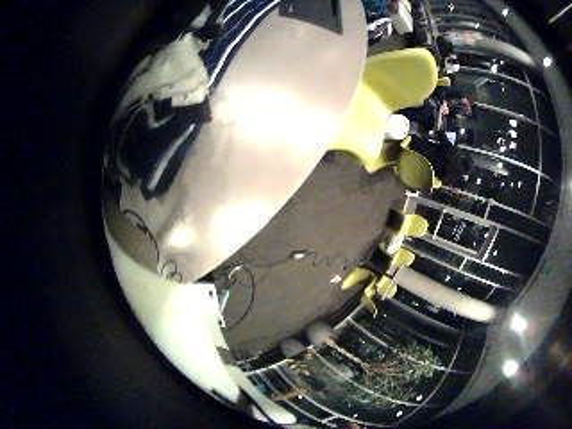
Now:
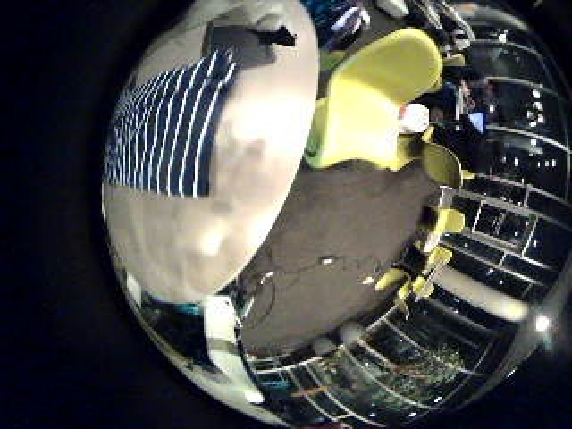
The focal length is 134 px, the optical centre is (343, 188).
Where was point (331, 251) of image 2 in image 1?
[304, 245]
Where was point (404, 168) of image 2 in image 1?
[379, 172]
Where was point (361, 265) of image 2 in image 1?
[331, 262]
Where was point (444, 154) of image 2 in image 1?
[421, 162]
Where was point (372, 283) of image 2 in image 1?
[339, 281]
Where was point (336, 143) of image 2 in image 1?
[337, 136]
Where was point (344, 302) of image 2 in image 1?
[312, 301]
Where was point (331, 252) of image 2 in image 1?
[303, 247]
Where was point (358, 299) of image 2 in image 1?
[326, 297]
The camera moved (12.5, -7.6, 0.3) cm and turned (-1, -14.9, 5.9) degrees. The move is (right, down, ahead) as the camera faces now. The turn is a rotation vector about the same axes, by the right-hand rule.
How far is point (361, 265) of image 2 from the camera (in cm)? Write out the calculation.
Same point in image 1: (331, 262)
Lens distortion: too large to triangulate
Estimated depth ≈ 164.8 cm
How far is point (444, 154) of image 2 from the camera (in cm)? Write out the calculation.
Same point in image 1: (421, 162)
Lens distortion: too large to triangulate
Estimated depth ≈ 86.5 cm
